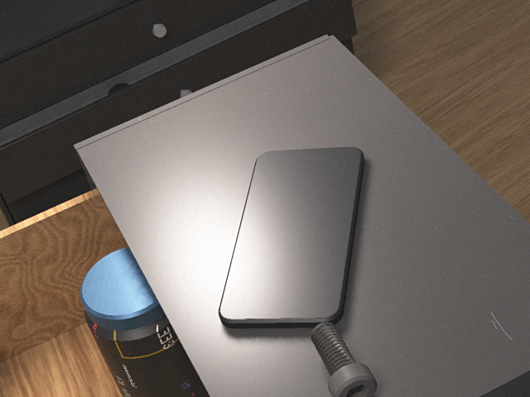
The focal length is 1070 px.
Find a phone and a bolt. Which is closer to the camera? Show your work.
Phone: at (294, 240), depth ≈ 67.3 cm
Bolt: at (342, 365), depth ≈ 57.8 cm
Compare the depths: 57.8 < 67.3
Closer to the camera: bolt
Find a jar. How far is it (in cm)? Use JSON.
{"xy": [135, 332], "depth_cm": 70.0}
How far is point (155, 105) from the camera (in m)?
2.188
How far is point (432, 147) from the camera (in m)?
0.724
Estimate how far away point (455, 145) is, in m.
2.652
